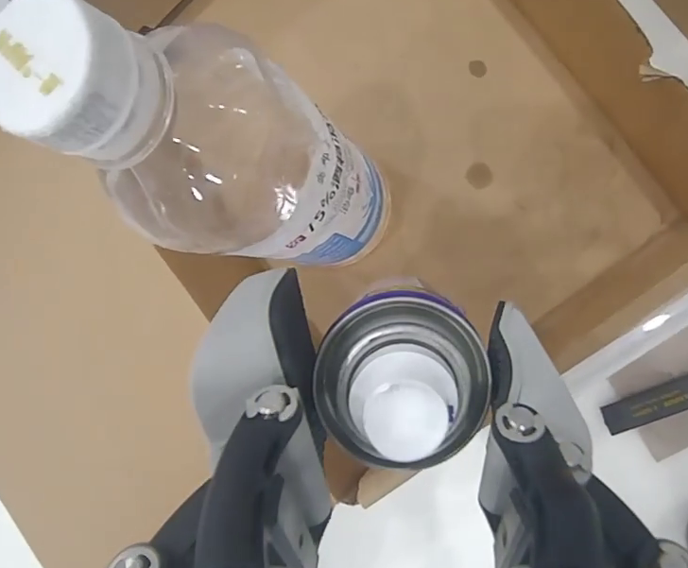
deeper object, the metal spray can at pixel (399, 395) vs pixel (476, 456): pixel (476, 456)
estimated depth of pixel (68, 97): 9 cm
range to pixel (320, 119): 16 cm
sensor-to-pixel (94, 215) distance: 24 cm
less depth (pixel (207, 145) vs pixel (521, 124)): pixel (207, 145)
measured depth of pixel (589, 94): 22 cm
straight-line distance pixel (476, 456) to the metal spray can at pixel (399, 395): 17 cm
